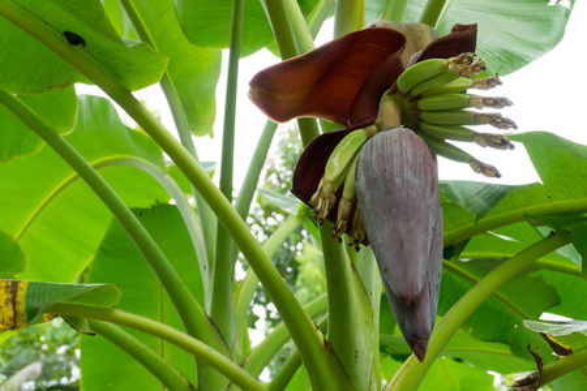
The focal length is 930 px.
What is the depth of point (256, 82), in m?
1.041
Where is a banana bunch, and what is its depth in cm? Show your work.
Pixel: (448, 107)
Edge pixels: (398, 80), (513, 146)
Apparent size = √((513 − 398)² + (146 − 80)²) = 133 px
Physical size ≈ 14.8 cm
Distance = focal length × physical size ÷ apparent size = 930 × 14.8 ÷ 133 = 103.5 cm
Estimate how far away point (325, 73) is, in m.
1.056
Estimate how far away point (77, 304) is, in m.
1.167
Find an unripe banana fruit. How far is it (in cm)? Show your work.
Pixel: (338, 171)
Edge pixels: (316, 218), (371, 125)
Apparent size = √((371 − 316)² + (218 − 125)²) = 108 px
Physical size ≈ 11.2 cm
Distance = focal length × physical size ÷ apparent size = 930 × 11.2 ÷ 108 = 96.4 cm
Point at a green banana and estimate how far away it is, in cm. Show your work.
Pixel: (466, 119)
Edge pixels: (418, 115), (517, 125)
Apparent size = √((517 − 418)² + (125 − 115)²) = 100 px
Physical size ≈ 11.0 cm
Distance = focal length × physical size ÷ apparent size = 930 × 11.0 ÷ 100 = 102.3 cm
